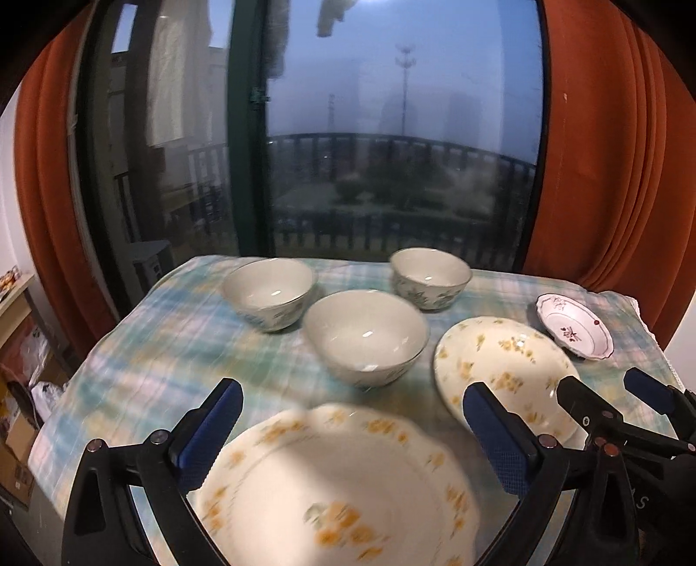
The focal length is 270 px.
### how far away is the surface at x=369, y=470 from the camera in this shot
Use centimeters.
around 19.9 centimeters

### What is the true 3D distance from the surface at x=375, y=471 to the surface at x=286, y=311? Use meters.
around 0.196 meters

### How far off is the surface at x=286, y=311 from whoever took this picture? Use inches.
around 11.9 inches

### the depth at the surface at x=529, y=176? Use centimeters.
around 52.4 centimeters

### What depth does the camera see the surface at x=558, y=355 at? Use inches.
around 10.8 inches

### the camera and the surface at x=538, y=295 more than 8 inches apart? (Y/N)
Y

